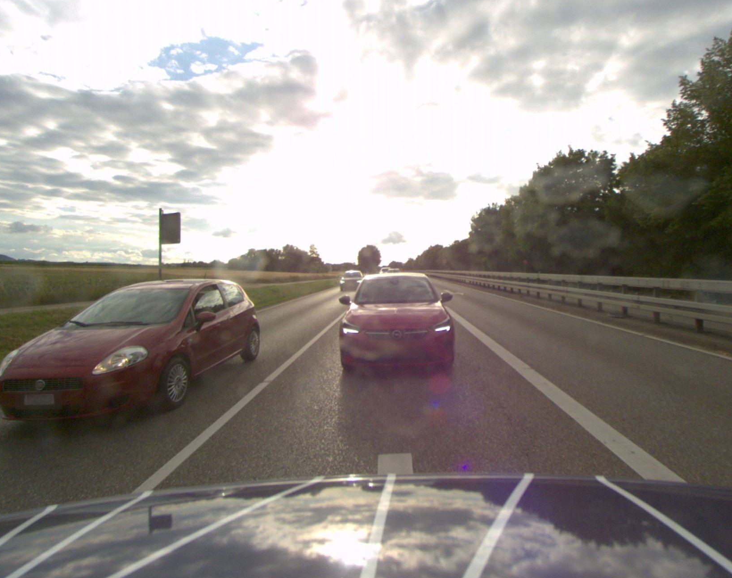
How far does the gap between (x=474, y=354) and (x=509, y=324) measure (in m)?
4.29

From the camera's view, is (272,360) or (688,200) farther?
(688,200)

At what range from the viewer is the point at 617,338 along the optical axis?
27.9 feet

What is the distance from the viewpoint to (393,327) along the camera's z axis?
5.65 metres

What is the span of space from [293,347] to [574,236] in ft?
113

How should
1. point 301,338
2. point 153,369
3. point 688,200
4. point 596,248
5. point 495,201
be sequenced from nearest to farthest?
1. point 153,369
2. point 301,338
3. point 688,200
4. point 596,248
5. point 495,201

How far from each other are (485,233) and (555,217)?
104ft

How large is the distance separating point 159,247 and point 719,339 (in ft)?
49.7

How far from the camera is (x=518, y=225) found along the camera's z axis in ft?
176

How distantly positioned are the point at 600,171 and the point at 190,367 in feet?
135

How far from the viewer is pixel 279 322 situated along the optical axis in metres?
13.7

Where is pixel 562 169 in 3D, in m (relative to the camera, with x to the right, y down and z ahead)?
(19.70, -11.96, 38.84)

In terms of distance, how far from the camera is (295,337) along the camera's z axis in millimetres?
10518

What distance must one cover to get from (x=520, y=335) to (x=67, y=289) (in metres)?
20.3

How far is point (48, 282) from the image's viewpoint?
21722mm

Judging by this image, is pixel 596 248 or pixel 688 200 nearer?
pixel 688 200

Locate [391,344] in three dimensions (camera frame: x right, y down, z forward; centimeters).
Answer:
(36, 73, 544)

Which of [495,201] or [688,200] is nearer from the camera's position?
[688,200]

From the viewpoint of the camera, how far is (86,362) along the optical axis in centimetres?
435

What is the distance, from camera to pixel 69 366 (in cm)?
430

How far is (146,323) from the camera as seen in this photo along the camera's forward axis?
6239mm

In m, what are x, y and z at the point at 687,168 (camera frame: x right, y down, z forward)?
(16.77, -6.27, 19.81)

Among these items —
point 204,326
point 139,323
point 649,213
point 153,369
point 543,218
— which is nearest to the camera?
point 153,369
